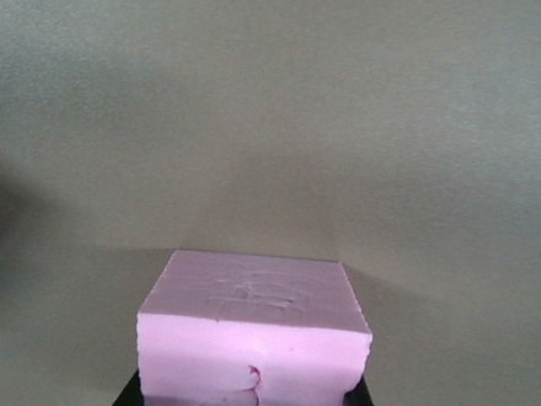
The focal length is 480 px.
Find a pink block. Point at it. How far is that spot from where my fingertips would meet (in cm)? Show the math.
Where the fingertips would meet: at (249, 403), depth ≈ 16.4 cm
Pink block: at (255, 343), depth ≈ 13.0 cm
Ahead = object depth - fingertip depth = 13.0 - 16.4 = -3.4 cm
Right of the fingertips ≈ 0.4 cm
Down from the fingertips ≈ -2.9 cm
Total distance = √(ahead² + right² + down²) = √((-3.4)² + 0.4² + (-2.9)²) = 4.5 cm
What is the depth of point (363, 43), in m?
0.17
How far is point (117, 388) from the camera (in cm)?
19.4
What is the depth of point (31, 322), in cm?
18.7
